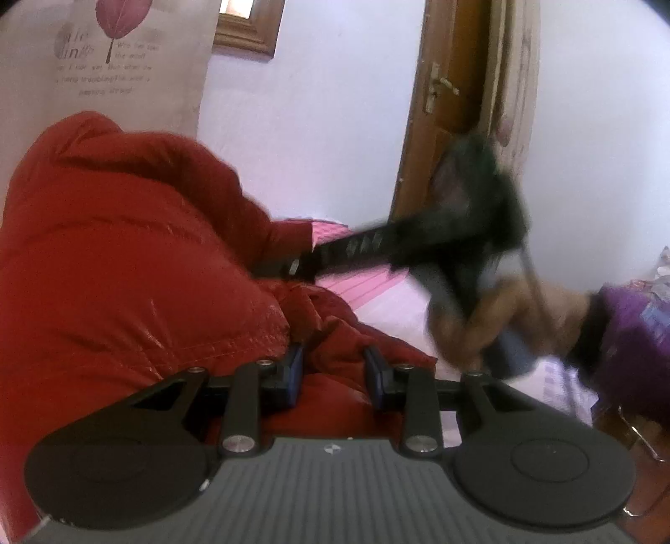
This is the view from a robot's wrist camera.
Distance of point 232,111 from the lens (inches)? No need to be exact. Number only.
16

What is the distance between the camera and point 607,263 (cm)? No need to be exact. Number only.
89

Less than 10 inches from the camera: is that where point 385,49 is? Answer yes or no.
no

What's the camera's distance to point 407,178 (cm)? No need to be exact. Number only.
77

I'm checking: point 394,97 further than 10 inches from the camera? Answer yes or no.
yes

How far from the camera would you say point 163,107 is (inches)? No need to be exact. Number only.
13

